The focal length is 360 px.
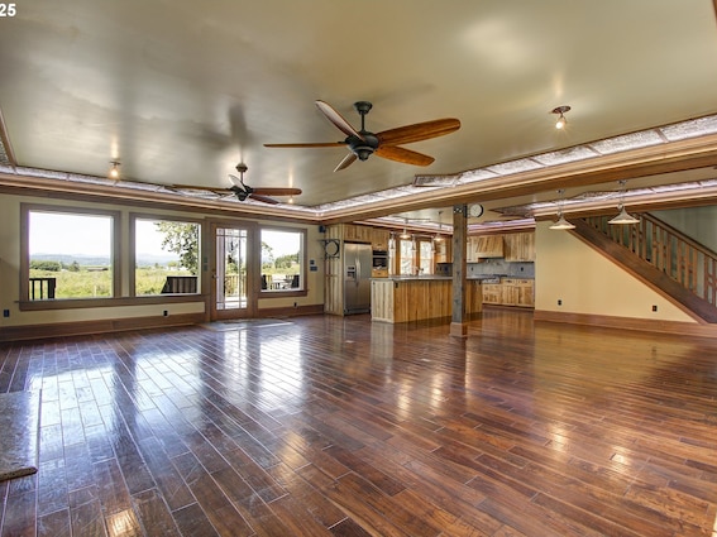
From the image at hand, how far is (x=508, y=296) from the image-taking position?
10.9 metres

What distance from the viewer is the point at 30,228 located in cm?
603

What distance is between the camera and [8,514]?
5.77ft

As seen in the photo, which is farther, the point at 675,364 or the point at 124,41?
the point at 675,364

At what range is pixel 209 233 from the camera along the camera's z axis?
7.85 meters

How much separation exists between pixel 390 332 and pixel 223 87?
475cm

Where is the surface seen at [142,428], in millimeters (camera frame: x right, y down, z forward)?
(-1582, 1176, 2676)

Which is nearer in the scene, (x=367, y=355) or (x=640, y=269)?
(x=367, y=355)

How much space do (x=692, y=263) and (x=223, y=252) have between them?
9.55m

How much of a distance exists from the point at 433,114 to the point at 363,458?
294 cm

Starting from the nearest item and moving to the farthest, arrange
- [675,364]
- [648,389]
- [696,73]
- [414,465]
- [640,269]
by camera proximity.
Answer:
[414,465] < [696,73] < [648,389] < [675,364] < [640,269]

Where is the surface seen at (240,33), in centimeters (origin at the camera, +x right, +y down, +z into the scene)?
(-74, -148, 229)

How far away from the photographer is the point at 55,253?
6295 millimetres

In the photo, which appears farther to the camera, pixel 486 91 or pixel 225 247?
pixel 225 247

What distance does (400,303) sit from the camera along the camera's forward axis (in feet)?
25.4

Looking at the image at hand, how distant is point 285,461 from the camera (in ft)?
7.29

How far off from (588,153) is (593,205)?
11.2ft

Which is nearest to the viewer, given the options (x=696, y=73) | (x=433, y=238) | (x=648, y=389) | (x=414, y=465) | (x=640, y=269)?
(x=414, y=465)

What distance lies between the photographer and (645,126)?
11.9ft

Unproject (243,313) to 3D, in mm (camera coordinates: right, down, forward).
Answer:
(-2647, 1049, 8385)

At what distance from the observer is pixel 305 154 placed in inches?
182

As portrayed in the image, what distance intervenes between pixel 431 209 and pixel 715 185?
458 centimetres

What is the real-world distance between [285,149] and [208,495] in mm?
3659
